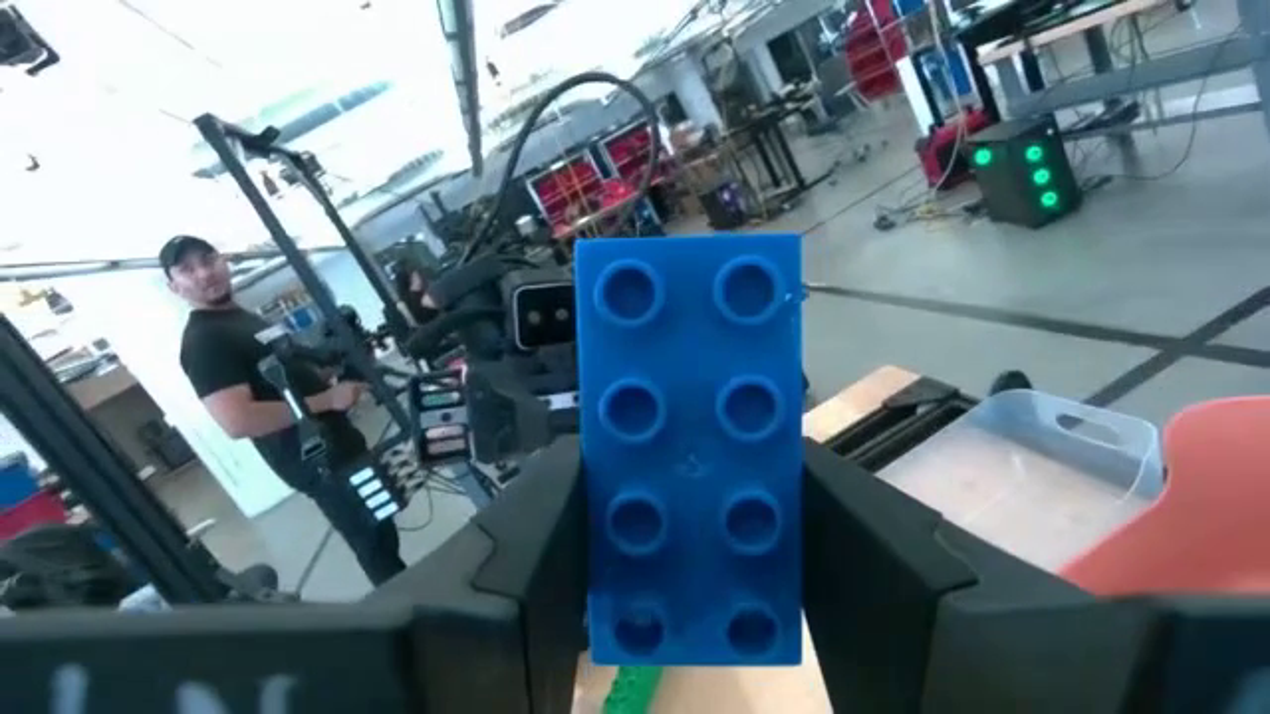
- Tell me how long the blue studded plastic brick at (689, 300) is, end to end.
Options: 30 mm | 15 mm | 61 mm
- 61 mm
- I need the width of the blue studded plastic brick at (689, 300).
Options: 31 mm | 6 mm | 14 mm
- 31 mm
